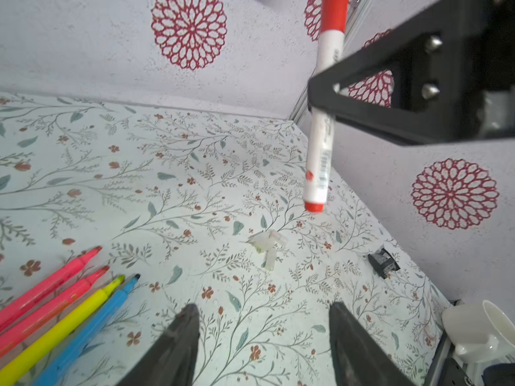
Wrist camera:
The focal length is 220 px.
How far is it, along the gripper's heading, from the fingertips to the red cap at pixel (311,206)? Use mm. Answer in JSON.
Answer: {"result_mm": 66}
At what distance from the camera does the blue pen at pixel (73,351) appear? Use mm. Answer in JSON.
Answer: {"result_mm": 208}
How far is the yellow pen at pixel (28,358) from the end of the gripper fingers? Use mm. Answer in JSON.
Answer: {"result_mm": 252}
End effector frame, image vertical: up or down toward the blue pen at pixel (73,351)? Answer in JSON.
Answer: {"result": "down"}
